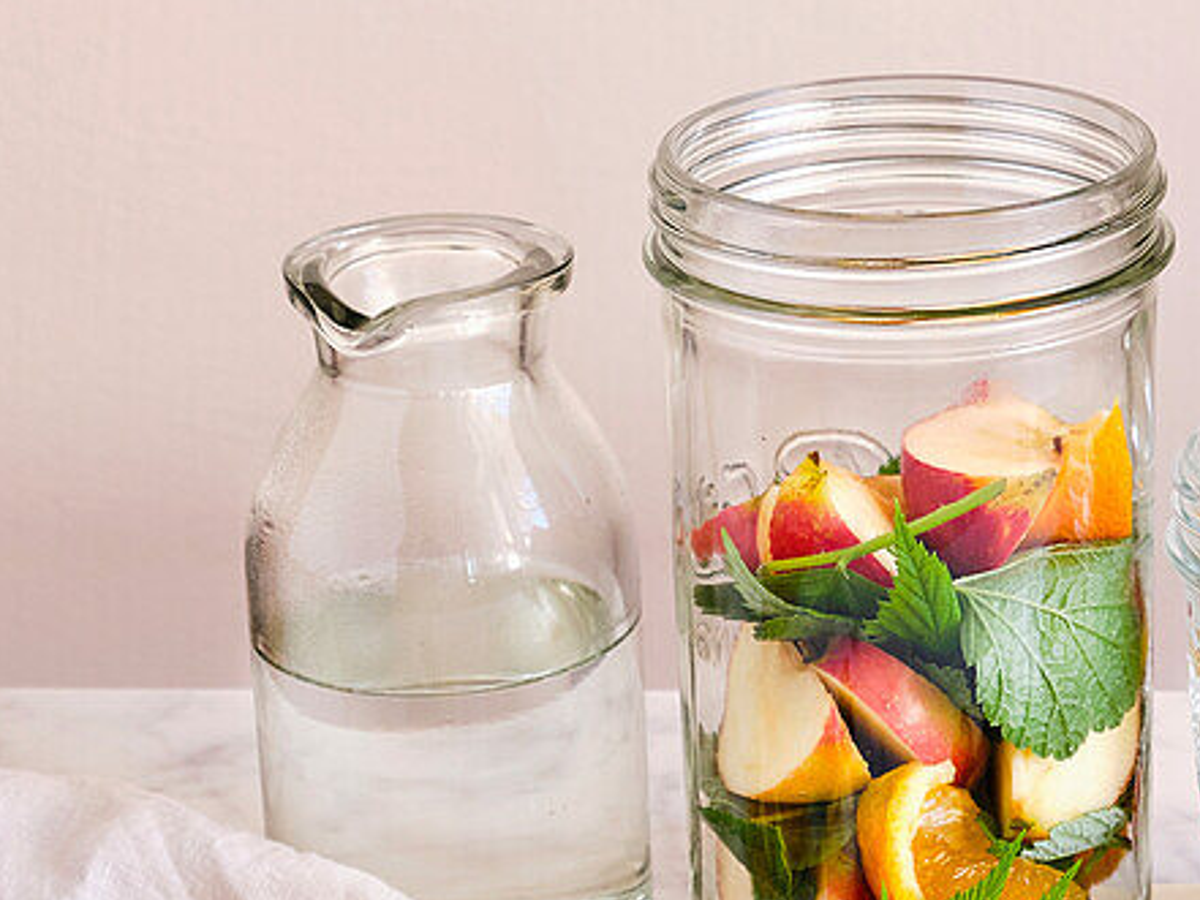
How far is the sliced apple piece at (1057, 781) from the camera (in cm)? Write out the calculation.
Edge pixels: (997, 798), (1139, 748)
Physical size: about 4.5 cm
Size in pixels = sqrt((1139 - 997)^2 + (798 - 748)^2) = 151 px
Focal length: about 2740 px
Depth = focal length * physical size / size in pixels = 2740 * 4.5 / 151 = 81.7 cm
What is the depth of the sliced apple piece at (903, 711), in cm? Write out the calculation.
Edge pixels: (827, 648), (972, 786)
Physical size: about 5.9 cm
Size in pixels = sqrt((972 - 827)^2 + (786 - 648)^2) = 200 px
Depth = focal length * physical size / size in pixels = 2740 * 5.9 / 200 = 80.8 cm
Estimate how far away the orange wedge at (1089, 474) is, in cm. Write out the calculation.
Edge pixels: (1114, 403), (1114, 541)
Physical size: about 4.2 cm
Size in pixels = 541 - 403 = 138 px
Depth = focal length * physical size / size in pixels = 2740 * 4.2 / 138 = 83.4 cm
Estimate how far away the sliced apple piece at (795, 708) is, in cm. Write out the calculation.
Edge pixels: (782, 641), (782, 804)
Physical size: about 4.8 cm
Size in pixels = 804 - 641 = 163 px
Depth = focal length * physical size / size in pixels = 2740 * 4.8 / 163 = 80.7 cm
